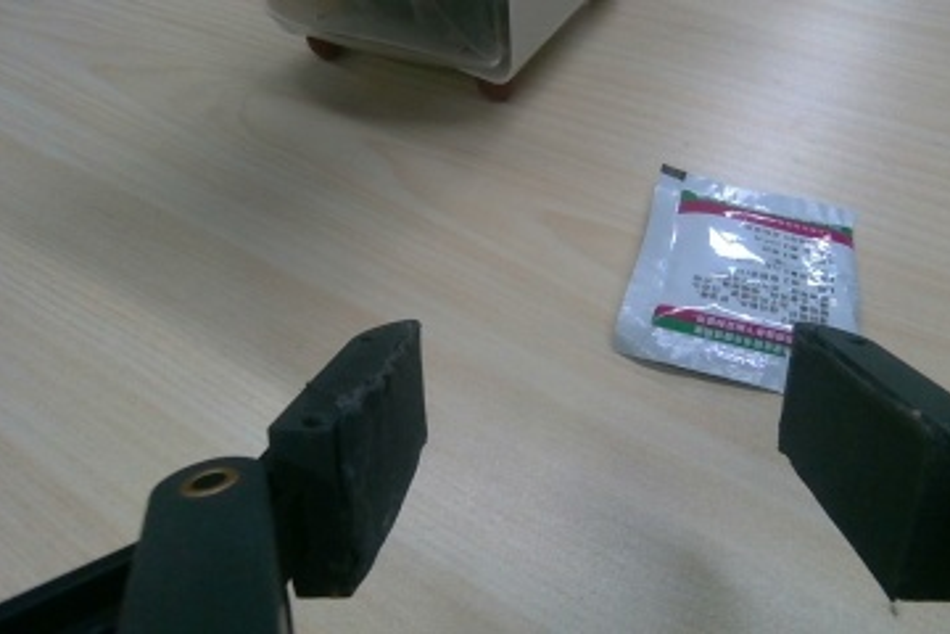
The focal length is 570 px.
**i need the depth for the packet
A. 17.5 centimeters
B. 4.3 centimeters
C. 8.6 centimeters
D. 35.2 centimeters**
A

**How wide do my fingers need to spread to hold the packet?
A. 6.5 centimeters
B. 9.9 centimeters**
A

